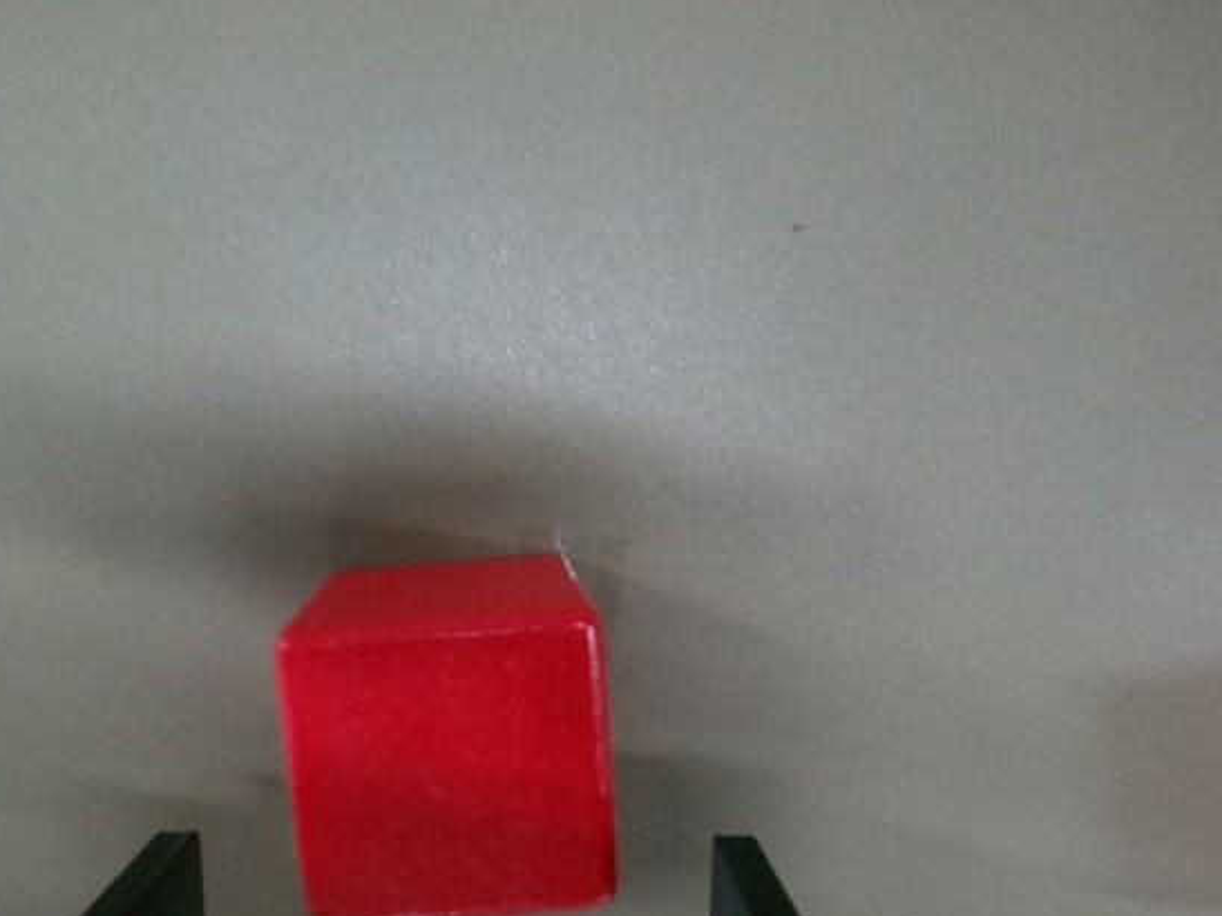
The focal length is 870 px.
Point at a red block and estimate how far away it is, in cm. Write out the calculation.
Pixel: (441, 684)
Edge pixels: (289, 755), (605, 729)
Size in pixels = √((605 - 289)² + (755 - 729)²) = 317 px
Real size ≈ 4.9 cm
Distance = focal length · real size / size in pixels = 870 · 4.9 / 317 = 13.4 cm
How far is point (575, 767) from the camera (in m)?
0.134
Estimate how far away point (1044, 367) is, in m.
0.177
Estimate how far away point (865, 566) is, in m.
0.182
